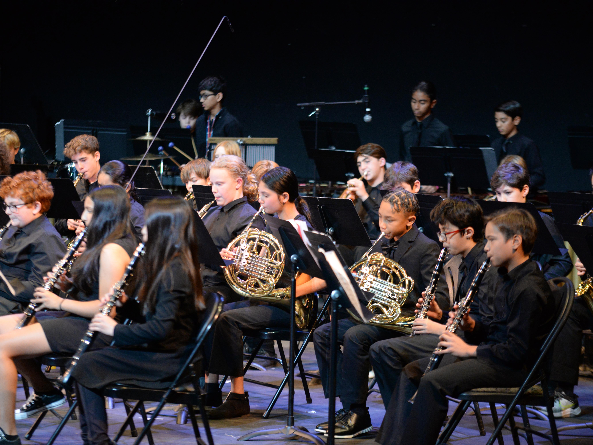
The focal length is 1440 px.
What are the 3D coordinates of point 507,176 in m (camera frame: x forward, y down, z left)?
(9.07, -0.29, -1.33)

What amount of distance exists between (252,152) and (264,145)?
0.14m

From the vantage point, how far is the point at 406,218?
24.7ft

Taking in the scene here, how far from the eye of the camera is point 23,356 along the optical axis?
20.5 feet

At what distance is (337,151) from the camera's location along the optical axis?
40.4ft

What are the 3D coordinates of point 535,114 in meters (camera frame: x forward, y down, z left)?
(16.11, -1.21, -2.67)

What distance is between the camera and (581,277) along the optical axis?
8366mm

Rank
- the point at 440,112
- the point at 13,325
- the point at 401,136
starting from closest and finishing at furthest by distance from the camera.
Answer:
1. the point at 13,325
2. the point at 401,136
3. the point at 440,112

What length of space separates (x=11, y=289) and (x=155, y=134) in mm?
6356

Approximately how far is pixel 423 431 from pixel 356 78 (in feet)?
40.7

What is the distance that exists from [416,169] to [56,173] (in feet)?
17.9

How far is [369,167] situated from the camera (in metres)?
10.9

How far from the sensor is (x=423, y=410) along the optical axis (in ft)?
19.2

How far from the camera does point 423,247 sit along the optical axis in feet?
24.2

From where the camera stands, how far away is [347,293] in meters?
5.68

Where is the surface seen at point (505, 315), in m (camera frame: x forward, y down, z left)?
(5.94, 0.38, -0.86)

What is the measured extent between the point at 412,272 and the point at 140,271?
212cm

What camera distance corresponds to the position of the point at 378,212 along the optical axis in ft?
33.4

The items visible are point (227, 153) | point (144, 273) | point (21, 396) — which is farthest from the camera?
point (227, 153)

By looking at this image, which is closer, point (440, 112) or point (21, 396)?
point (21, 396)

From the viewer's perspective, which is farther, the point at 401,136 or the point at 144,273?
the point at 401,136

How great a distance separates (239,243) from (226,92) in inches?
428
